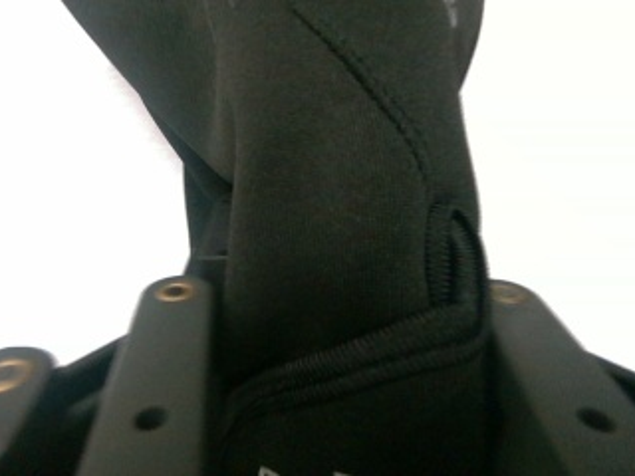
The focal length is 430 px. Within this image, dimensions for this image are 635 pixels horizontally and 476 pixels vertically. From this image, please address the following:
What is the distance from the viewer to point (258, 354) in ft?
0.253

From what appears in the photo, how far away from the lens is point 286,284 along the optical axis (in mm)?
73

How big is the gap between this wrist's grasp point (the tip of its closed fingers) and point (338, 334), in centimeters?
4.1

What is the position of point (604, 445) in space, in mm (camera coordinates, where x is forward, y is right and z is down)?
(51, 33, 24)

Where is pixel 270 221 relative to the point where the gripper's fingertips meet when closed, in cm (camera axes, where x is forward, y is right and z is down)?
(-3.5, -0.5, 0.2)

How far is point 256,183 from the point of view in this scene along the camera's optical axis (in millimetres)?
73

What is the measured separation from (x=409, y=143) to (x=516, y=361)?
3.6cm

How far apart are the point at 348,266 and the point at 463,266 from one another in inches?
0.74

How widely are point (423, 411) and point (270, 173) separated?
0.045 meters

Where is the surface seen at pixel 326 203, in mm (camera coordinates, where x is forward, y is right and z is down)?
(71, 1, -6)

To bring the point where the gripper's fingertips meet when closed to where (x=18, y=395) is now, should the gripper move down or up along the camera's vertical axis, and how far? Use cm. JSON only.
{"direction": "down", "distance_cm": 2.5}

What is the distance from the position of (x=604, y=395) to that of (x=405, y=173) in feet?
0.132

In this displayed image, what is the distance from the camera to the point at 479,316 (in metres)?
0.071

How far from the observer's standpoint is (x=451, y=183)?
74 mm

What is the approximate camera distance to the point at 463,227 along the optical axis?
0.075 meters

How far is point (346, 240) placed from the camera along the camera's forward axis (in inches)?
2.76

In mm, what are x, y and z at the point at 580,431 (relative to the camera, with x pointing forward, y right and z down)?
(52, 31, 23)

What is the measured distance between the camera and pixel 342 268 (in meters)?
0.070

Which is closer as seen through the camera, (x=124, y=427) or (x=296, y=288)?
(x=124, y=427)

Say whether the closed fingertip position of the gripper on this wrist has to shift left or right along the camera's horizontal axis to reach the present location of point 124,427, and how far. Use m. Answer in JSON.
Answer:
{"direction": "left", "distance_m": 0.020}

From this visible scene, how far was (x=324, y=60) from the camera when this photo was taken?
7.0 cm

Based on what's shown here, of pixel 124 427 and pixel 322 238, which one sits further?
pixel 322 238

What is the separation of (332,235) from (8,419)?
5.0 centimetres
